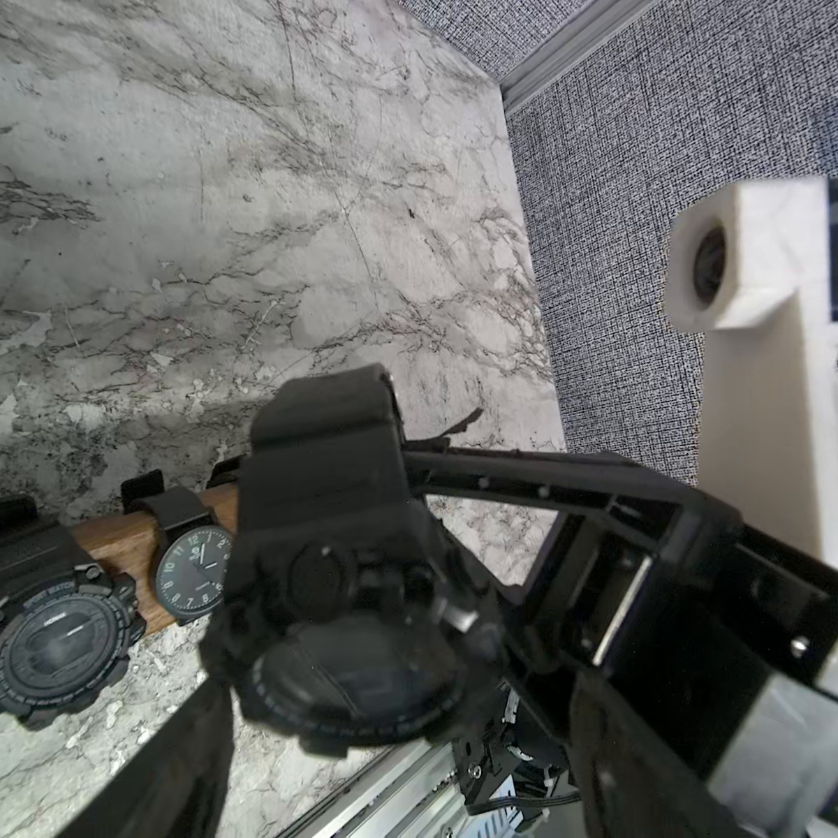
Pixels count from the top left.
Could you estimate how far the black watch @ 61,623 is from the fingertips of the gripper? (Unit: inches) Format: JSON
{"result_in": 5.4}

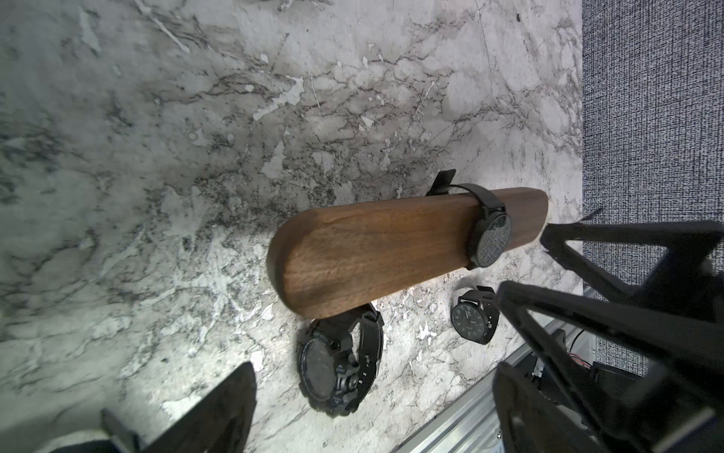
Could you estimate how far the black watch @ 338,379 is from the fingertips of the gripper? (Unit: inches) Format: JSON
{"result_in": 3.0}

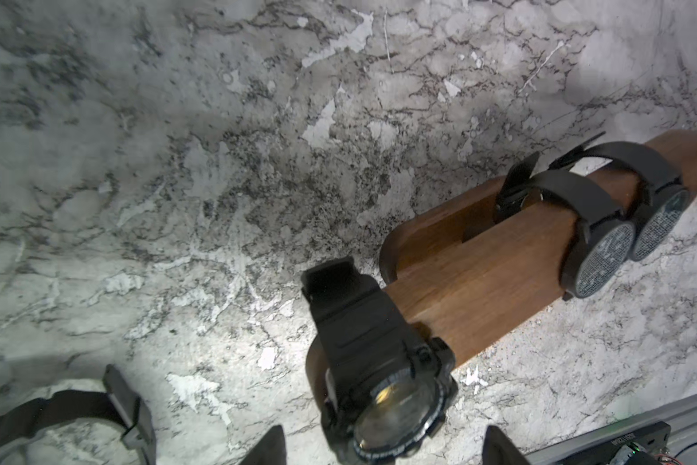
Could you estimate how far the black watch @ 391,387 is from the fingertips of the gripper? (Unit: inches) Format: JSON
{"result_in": 0.7}

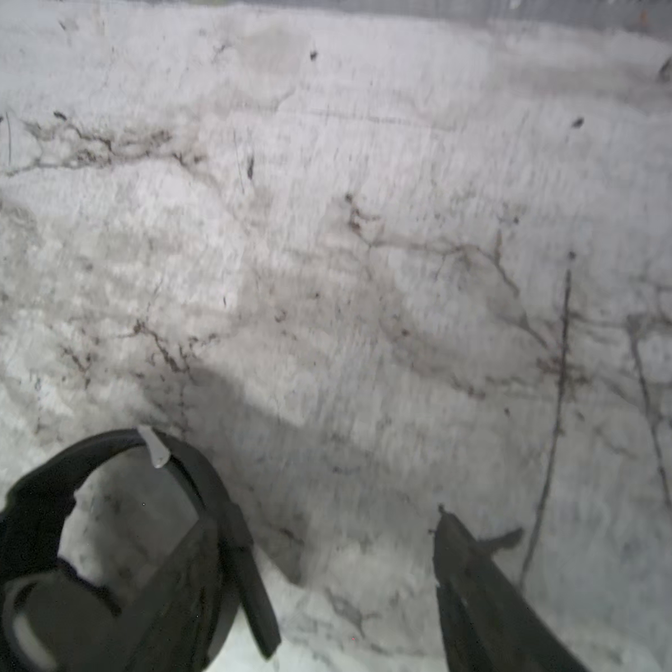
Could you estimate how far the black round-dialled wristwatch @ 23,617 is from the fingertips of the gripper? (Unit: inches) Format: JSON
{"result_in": 3.1}

